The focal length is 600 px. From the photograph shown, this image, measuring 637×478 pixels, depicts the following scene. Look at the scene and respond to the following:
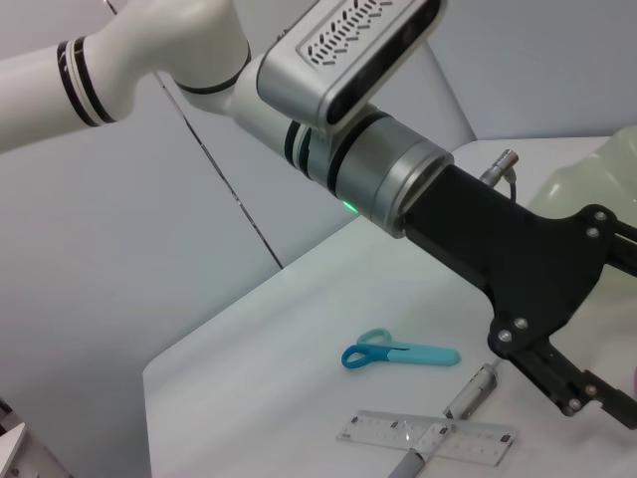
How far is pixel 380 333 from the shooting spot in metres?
0.56

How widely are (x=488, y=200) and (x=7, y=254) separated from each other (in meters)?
0.67

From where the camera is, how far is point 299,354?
2.024 feet

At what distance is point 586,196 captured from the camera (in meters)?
0.51

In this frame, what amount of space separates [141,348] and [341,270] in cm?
31.2

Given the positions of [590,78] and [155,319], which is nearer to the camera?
[590,78]

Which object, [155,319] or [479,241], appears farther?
[155,319]

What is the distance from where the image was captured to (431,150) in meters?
0.32

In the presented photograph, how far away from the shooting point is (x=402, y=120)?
3.030 feet

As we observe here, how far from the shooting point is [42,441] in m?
0.81

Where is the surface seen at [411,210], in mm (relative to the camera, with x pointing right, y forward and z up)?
(46, 321, 16)

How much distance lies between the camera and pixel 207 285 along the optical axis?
870 mm

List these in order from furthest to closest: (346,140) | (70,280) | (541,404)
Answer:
(70,280) → (541,404) → (346,140)

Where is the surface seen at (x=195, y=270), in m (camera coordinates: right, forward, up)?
(-0.185, 0.861, -0.043)

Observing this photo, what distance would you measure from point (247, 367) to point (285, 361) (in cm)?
5.8

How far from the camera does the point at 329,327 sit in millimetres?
633

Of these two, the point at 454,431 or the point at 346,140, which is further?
the point at 454,431

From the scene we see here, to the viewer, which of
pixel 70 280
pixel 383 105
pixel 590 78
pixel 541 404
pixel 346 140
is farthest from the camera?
pixel 383 105

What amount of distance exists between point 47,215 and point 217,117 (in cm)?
25.7

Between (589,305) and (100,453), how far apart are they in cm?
69.1

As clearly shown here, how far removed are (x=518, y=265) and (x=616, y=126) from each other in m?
0.47

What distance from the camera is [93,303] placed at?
0.81 metres

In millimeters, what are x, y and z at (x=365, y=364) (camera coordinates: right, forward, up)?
(35, 528, -109)
